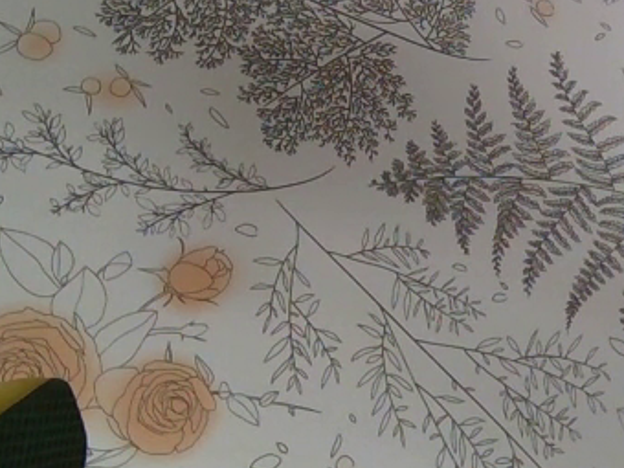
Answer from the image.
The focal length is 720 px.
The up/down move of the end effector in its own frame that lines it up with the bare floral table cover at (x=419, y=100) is 25 mm down.
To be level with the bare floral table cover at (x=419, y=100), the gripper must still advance 170 mm.
